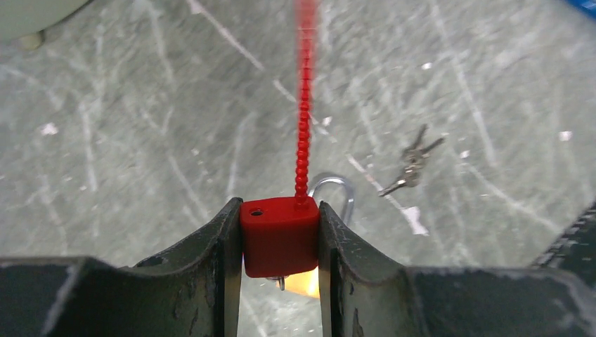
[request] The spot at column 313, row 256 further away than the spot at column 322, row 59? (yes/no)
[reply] No
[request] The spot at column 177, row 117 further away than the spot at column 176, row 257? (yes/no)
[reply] Yes
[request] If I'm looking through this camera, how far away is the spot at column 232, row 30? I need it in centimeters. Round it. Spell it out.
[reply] Twenty-eight centimetres
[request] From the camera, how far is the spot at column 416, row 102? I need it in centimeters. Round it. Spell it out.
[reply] Thirty centimetres
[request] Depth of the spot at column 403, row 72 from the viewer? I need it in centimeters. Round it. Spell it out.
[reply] Twenty-nine centimetres
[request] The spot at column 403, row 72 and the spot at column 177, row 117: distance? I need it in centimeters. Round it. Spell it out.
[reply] Twenty-two centimetres
